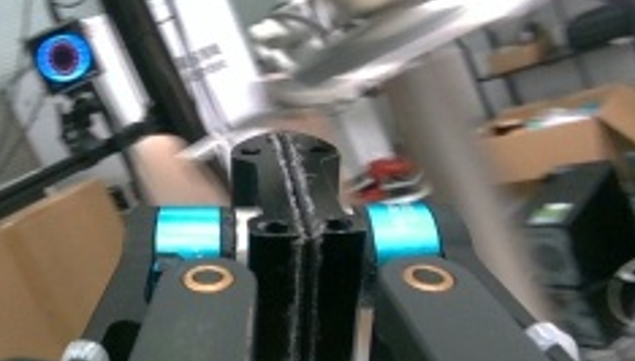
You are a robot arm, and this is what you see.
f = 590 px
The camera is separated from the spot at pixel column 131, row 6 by 131 centimeters.
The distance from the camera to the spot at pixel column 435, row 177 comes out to 15 centimeters.
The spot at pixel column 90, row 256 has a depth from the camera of 192 centimeters.
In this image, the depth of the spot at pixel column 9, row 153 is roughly 246 centimeters.
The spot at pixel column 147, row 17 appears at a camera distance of 133 centimeters.
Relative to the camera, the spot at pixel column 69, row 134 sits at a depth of 125 centimeters.
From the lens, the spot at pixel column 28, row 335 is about 173 centimeters away.
